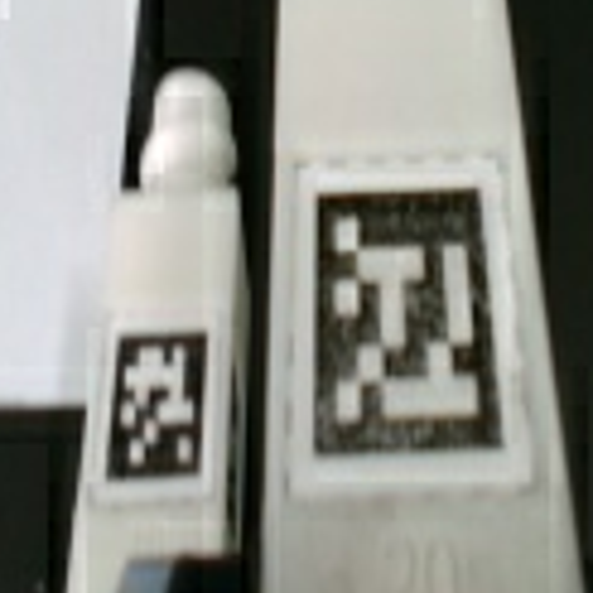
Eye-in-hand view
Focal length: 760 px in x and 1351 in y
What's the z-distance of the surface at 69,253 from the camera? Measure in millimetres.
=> 218 millimetres.
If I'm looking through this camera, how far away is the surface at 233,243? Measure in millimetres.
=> 181 millimetres.
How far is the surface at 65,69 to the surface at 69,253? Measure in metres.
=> 0.038 metres.
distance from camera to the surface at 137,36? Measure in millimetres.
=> 241 millimetres.
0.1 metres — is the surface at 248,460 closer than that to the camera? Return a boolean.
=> False
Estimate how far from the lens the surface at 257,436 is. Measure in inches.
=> 7.9 inches.
